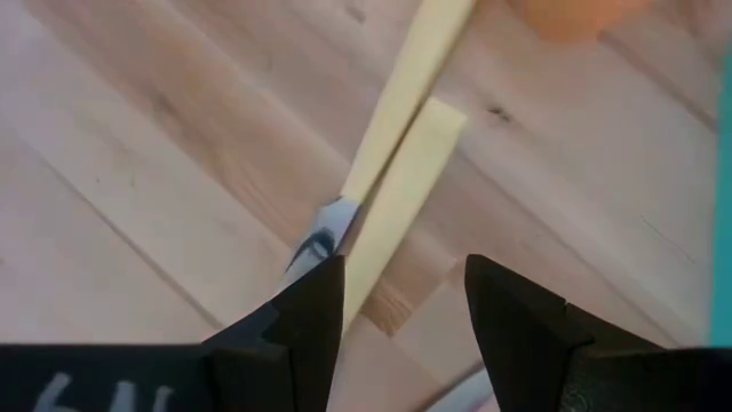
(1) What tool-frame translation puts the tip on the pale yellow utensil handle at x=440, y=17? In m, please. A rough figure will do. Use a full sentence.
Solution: The TCP reaches the pale yellow utensil handle at x=440, y=17 after a tool-frame translation of 0.02 m right, 0.08 m up and 0.08 m forward.
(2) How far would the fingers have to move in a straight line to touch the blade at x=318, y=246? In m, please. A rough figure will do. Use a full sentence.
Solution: The straight-line distance between the gripper tips and the blade at x=318, y=246 is 0.05 m.
